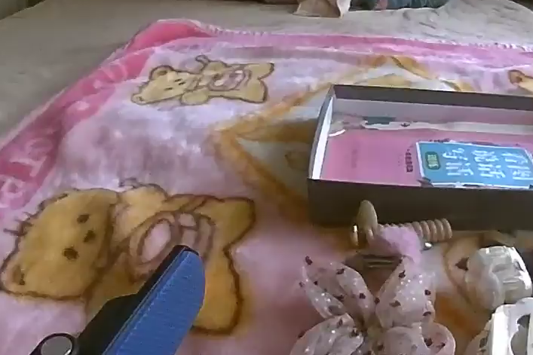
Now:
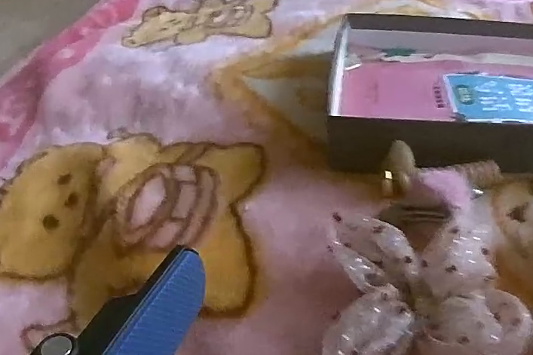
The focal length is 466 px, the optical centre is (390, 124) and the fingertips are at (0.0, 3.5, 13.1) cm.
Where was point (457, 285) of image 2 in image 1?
[400, 317]
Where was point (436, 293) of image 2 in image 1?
[383, 323]
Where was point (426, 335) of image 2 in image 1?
[371, 353]
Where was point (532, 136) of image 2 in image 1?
[490, 198]
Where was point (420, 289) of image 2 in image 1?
[371, 320]
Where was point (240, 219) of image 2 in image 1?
[232, 260]
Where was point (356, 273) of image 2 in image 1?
[320, 304]
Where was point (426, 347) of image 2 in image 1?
out of view
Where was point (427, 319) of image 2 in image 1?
[375, 342]
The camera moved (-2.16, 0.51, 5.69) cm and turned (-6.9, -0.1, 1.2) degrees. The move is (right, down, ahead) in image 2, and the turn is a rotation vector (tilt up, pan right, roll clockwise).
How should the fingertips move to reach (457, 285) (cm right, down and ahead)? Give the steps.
Same point in image 1: (400, 317)
Lens distortion: too large to triangulate
Depth: about 19.6 cm
Right of the camera: about 3.0 cm
Down from the camera: about 7.1 cm
Offset = (right, down, depth) - fingertips = (3.0, 7.1, 19.6) - (0.0, 3.5, 13.1) = (3.0, 3.6, 6.5) cm
Is that point where the fingertips would close? no
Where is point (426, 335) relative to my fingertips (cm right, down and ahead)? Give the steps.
Same point in image 1: (371, 353)
Lens distortion: too large to triangulate
Depth: about 17.7 cm
Right of the camera: about 1.5 cm
Down from the camera: about 8.6 cm
Offset = (right, down, depth) - fingertips = (1.5, 8.6, 17.7) - (0.0, 3.5, 13.1) = (1.5, 5.1, 4.6) cm
Is that point where the fingertips would close? no
